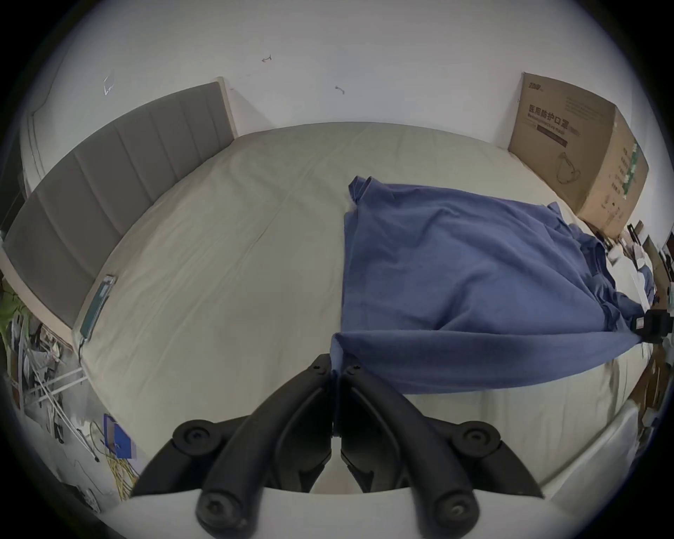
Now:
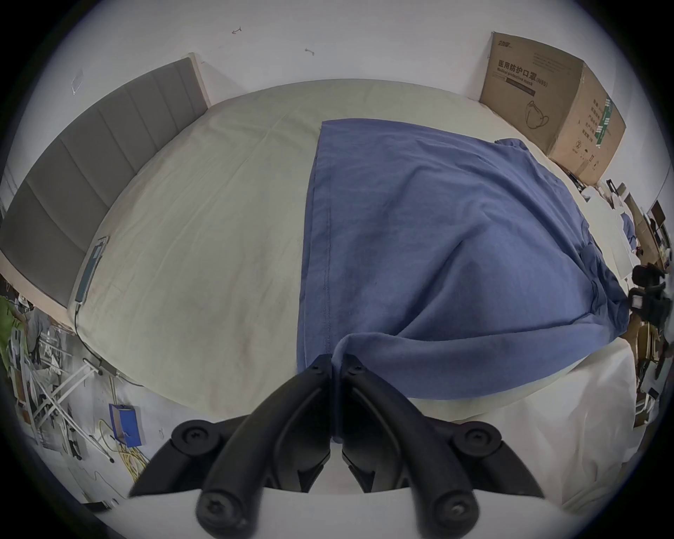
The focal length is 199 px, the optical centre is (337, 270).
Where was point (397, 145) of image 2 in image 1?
[434, 231]
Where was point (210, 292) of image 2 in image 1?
[218, 407]
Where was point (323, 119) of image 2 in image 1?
[350, 181]
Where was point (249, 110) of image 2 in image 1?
[272, 154]
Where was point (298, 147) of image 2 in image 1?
[321, 224]
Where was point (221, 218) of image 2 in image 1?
[229, 316]
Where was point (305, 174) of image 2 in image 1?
[326, 272]
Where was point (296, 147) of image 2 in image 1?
[318, 224]
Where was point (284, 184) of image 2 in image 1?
[302, 283]
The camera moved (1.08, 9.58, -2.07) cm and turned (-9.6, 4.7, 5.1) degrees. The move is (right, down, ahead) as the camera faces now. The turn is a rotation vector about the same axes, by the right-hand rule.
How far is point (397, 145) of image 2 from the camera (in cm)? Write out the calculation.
Same point in image 1: (434, 231)
Lens distortion: too large to triangulate
Estimated depth ≈ 28.0 cm
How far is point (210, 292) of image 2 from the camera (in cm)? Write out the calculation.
Same point in image 1: (218, 407)
Lens distortion: too large to triangulate
Estimated depth ≈ 17.2 cm
